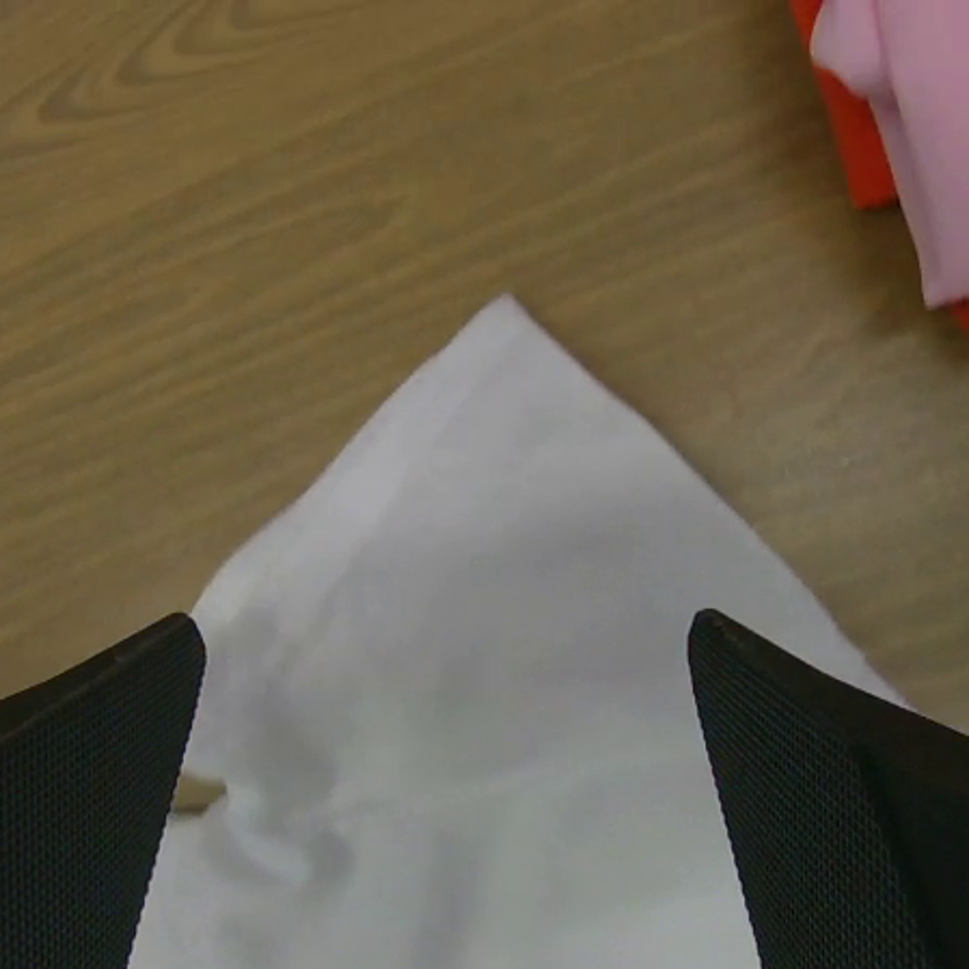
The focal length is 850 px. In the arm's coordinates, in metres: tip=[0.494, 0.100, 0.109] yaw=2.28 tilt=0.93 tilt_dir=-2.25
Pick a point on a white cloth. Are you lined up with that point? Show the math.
White cloth: at (465, 840)
Going straight down, the gripper lands at: (530, 603)
Offset right in the picture ≈ -0.020 m
Offset up in the picture ≈ -0.067 m
Picture right, in the arm's axes = (cos(yaw), sin(yaw)) = (cos(2.28), sin(2.28)) = (-0.651, 0.759)
Picture up, in the arm's axes = (-sin(yaw), cos(yaw)) = (-0.759, -0.651)
Move = offset right * picture right + offset up * picture up = -0.020 * (-0.651, 0.759) + (-0.067) * (-0.759, -0.651) = (0.064, 0.028) m
Target = tip + move = (0.494, 0.100) + (0.064, 0.028) = (0.558, 0.128) m
Length of the move = sqrt(0.064^2 + 0.028^2) = 0.070 m
Lined up (within 0.02 m)? 0.070 >= 0.02, so no
